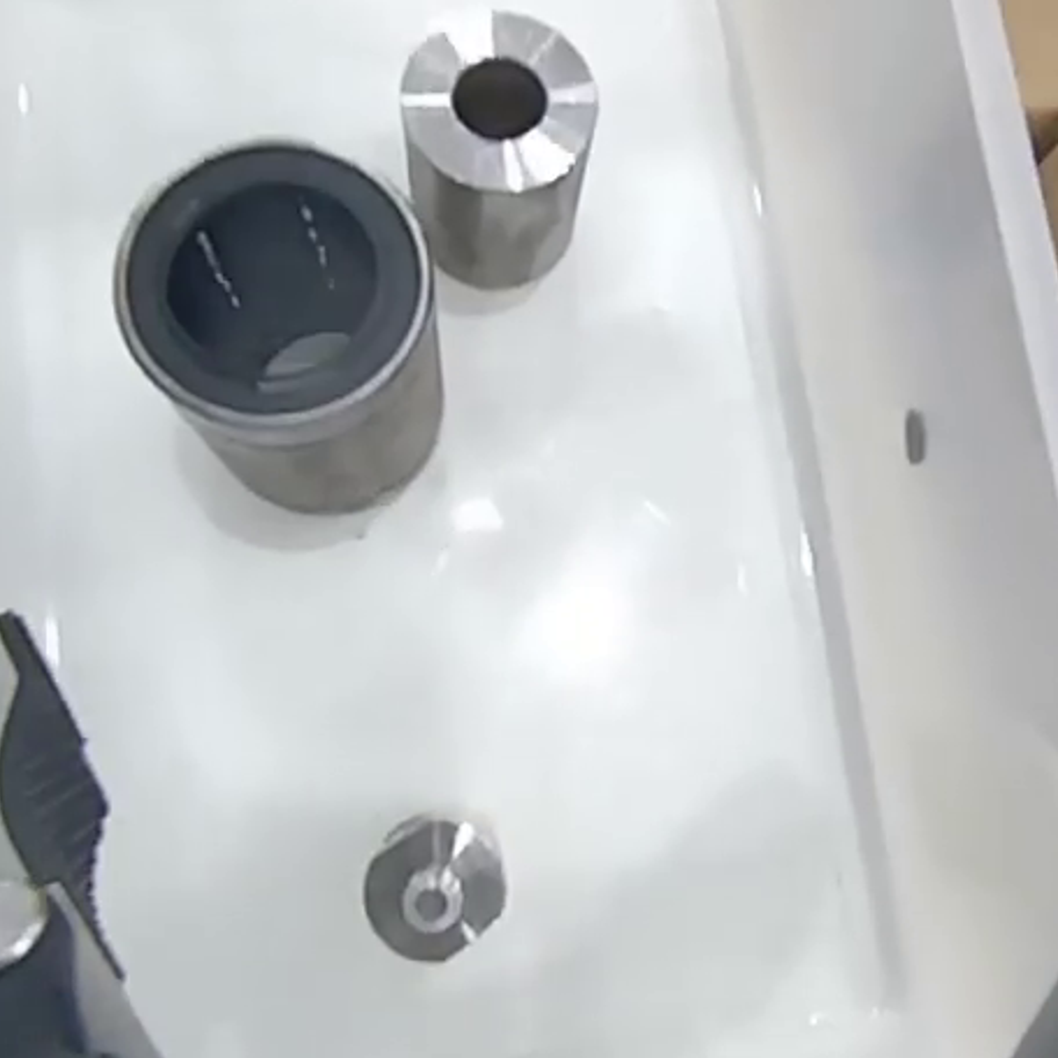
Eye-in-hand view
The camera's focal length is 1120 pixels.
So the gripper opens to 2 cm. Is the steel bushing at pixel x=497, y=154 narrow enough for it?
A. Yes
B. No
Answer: B. No
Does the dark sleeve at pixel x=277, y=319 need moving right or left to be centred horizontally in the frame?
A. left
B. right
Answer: B. right
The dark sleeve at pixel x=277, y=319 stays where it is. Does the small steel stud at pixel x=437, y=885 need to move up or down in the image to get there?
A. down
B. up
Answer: B. up
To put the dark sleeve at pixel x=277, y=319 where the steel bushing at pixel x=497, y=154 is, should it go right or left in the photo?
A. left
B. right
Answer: B. right
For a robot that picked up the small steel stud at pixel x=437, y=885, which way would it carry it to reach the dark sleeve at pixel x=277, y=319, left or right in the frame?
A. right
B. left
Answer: B. left
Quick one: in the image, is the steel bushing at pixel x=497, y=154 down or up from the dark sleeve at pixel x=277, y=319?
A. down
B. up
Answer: B. up
